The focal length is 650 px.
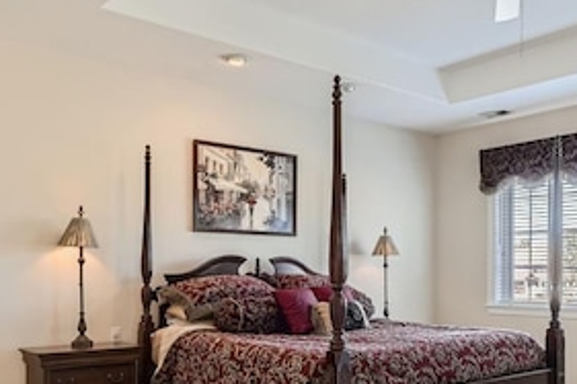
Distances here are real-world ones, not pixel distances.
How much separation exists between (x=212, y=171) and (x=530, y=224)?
3.12m

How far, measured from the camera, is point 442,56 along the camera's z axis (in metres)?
5.53

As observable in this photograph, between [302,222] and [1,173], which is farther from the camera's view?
[302,222]

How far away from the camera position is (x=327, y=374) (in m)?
3.05

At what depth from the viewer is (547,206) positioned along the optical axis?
6.10 metres

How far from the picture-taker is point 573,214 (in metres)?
5.84

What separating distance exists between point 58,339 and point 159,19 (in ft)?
7.42

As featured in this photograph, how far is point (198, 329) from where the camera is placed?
4384mm

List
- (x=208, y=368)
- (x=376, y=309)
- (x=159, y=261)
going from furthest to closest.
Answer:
(x=376, y=309) > (x=159, y=261) > (x=208, y=368)

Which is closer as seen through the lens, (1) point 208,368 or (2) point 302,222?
(1) point 208,368

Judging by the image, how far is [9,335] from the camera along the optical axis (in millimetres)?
4334

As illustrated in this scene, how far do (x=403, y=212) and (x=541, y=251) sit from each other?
1.43 m

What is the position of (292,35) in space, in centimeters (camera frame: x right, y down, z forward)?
(4, -108, 481)

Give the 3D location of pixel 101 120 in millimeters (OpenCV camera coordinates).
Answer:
(-1344, -493, 4906)

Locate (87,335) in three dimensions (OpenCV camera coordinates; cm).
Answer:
(-143, 104, 462)

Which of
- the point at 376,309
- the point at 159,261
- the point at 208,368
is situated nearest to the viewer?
the point at 208,368

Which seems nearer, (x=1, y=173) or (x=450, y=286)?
(x=1, y=173)

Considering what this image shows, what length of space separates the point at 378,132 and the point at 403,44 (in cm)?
148

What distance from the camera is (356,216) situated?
6.34 metres

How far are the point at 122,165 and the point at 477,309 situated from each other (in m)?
3.81

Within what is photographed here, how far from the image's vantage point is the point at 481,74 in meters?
5.63

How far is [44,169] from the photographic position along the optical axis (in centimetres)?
460

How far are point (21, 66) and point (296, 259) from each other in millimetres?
2617
